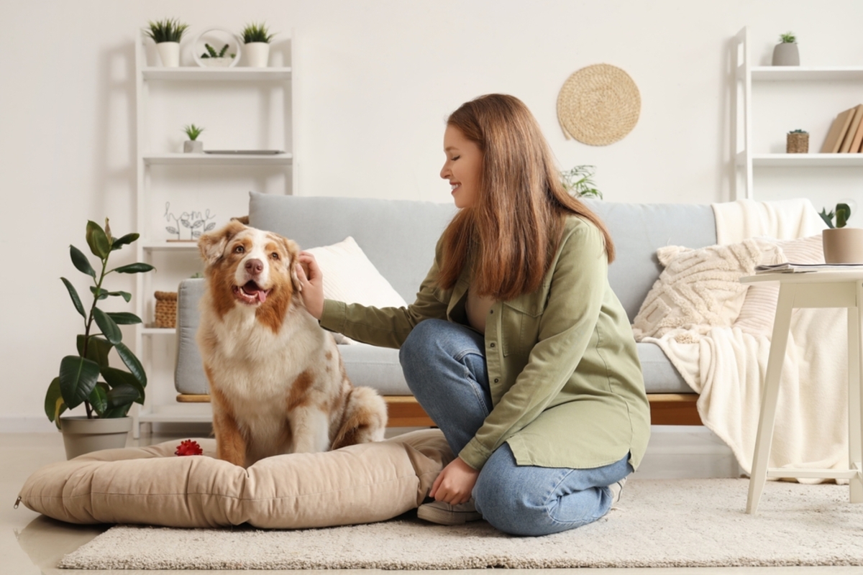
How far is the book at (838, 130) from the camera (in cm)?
416.0
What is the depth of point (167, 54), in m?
4.062
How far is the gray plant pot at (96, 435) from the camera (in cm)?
270.7
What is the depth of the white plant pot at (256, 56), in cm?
409.4
